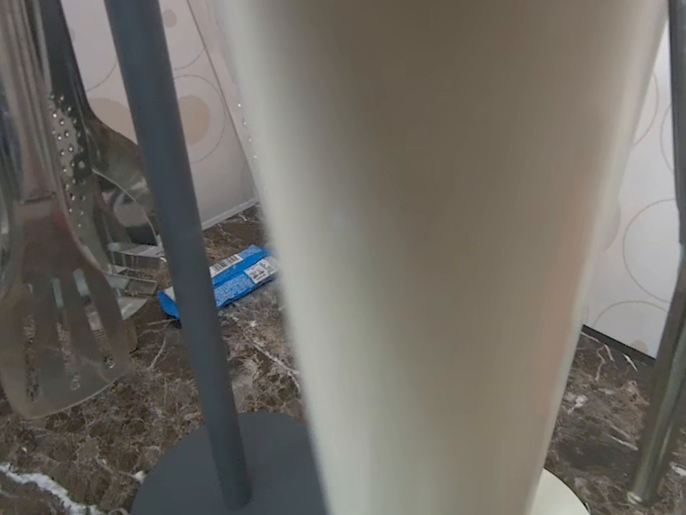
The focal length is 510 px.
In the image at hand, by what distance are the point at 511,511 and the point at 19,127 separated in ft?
0.629

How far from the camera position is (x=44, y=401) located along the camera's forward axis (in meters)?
0.222

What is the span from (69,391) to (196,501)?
0.609ft

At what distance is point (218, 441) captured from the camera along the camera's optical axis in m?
0.334

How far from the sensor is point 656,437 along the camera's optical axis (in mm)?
173

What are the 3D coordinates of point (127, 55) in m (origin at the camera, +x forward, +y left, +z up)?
(0.214, 0.081, 0.073)

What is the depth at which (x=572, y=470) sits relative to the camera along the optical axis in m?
0.375

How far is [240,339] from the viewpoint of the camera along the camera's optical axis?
50.8 centimetres

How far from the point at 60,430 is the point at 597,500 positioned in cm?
42.1

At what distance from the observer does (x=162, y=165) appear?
0.235 m

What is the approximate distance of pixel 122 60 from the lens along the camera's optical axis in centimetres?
21.6

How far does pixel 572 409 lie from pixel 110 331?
368 millimetres

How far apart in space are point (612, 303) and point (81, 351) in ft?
1.585

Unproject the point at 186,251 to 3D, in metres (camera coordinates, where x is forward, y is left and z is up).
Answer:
(0.257, 0.072, 0.003)

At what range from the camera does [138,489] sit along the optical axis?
0.392 meters

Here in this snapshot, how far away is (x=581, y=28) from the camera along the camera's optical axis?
3.1cm

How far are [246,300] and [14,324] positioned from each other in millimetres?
351

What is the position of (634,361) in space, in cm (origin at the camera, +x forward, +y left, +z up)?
(46.0, -29.1, -9.6)
